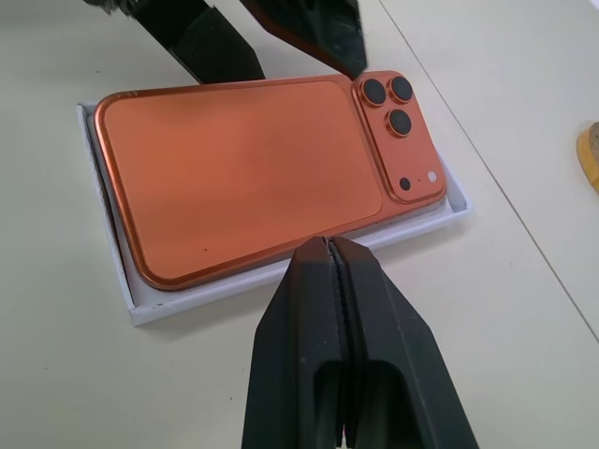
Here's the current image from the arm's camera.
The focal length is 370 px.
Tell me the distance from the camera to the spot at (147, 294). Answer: 5.6 inches
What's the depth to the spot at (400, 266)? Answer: 7.8 inches
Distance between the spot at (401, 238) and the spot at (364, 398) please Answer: 5.9 inches
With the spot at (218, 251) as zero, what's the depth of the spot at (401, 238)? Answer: 2.3 inches
